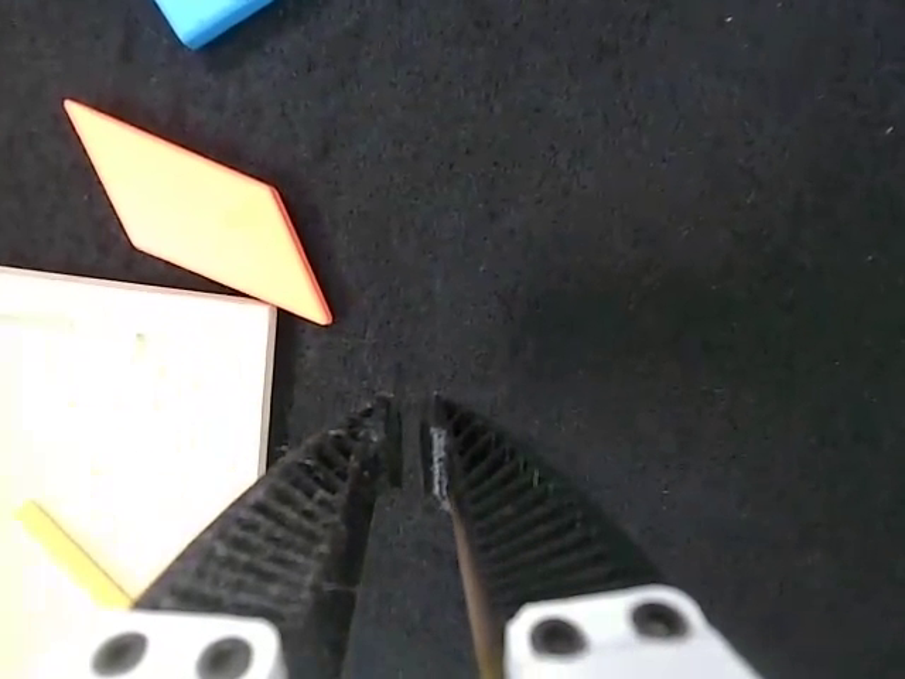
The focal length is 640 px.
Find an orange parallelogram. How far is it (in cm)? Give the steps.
Position in the image: (198, 212)
Endpoints: (175, 264), (219, 163)
Size in pixels = √((219 − 175)² + (264 − 163)²) = 110 px
Actual size ≈ 2.8 cm
Depth = focal length × actual size ÷ size in pixels = 640 × 2.8 ÷ 110 = 16.3 cm
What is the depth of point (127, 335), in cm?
16.2
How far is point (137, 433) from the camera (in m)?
0.167
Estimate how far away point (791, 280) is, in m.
0.165
